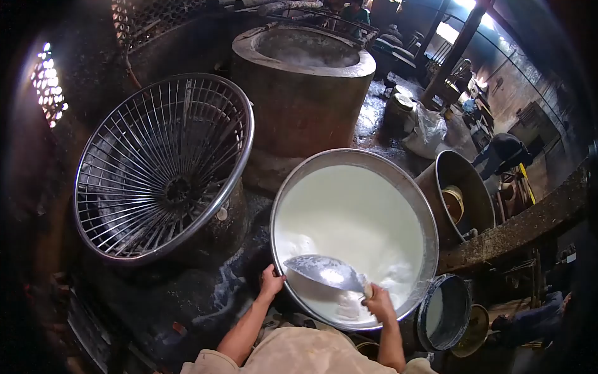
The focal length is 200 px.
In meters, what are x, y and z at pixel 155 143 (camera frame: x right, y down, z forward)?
(-0.762, -0.234, 0.804)

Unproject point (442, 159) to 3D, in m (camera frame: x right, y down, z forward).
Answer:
(1.939, -0.387, 2.090)

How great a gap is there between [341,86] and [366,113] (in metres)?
1.430

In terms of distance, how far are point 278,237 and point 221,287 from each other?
78.8 centimetres

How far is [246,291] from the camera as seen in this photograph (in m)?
1.138

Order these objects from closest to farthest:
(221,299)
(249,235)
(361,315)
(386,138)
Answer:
(361,315)
(221,299)
(249,235)
(386,138)

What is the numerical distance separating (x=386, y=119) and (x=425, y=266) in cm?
196.1

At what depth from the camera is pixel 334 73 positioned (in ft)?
3.299

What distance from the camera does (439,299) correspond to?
727mm

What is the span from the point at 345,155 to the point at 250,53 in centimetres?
87.9

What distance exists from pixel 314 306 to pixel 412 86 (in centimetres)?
441.1

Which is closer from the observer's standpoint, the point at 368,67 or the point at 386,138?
the point at 368,67

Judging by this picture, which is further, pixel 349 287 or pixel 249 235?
pixel 249 235

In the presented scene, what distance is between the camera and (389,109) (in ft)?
7.095

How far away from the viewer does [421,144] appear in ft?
6.380

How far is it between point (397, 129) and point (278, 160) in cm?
159.8

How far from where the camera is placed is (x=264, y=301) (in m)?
0.448

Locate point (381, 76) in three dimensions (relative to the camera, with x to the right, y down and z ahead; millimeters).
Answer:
(1405, -1914, 2737)

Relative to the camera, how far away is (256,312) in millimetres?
413

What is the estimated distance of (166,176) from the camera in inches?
33.90

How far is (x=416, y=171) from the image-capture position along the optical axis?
68.81 inches

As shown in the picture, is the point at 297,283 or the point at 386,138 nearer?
the point at 297,283

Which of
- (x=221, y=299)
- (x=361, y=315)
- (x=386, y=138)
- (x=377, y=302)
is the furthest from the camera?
(x=386, y=138)
